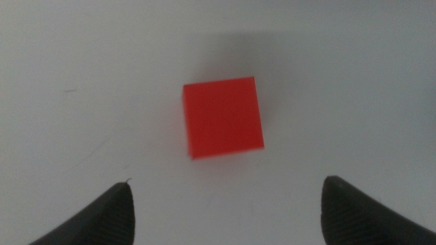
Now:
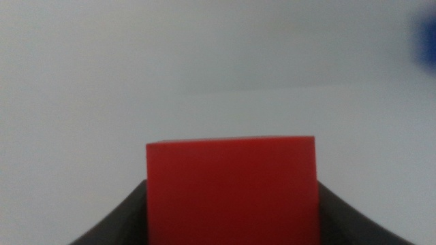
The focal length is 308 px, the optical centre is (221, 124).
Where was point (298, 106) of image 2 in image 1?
[375, 172]
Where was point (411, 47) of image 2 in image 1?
out of view
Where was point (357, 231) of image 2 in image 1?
on the gripper
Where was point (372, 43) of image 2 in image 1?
out of view
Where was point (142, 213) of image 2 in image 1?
on the gripper
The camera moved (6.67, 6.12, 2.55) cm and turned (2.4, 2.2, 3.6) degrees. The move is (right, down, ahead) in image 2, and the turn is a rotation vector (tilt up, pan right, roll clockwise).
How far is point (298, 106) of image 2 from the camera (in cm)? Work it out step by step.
Match in image 1: (375, 172)
Lens distortion: small
Corrected for the turn = (375, 172) rotated by (-2.4, -2.2, -3.6) degrees = (365, 175)
Disparity in y = 175 - 106 = 69 px
Pixels from centre = 175 - 124 = 51 px
Depth = (focal length * move down - pixels from centre * move ahead) / disparity = (308 * 6.12 - 51 * 2.55) / 69 = (1884.96 - 130.05) / 69 = 1754.91 / 69 = 25.4 cm
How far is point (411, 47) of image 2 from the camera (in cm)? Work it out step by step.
Match in image 1: out of view, so can't triangulate
Estimated depth ~ 27.5 cm
